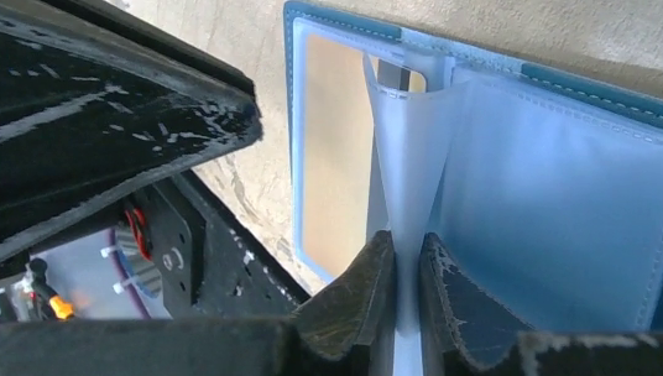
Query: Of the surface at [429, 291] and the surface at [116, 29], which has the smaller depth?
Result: surface at [429, 291]
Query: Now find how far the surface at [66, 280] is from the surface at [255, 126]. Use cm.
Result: 57.3
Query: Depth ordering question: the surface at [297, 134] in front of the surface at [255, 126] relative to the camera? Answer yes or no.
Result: no
